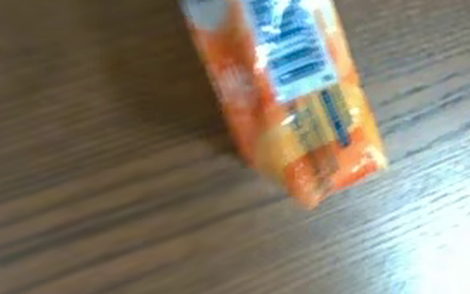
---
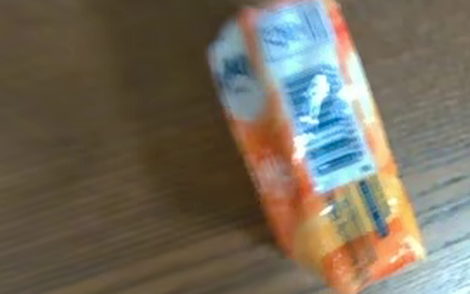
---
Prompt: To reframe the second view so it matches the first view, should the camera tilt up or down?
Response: Down.

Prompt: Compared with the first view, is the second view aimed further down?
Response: No.

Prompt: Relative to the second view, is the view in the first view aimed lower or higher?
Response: Lower.

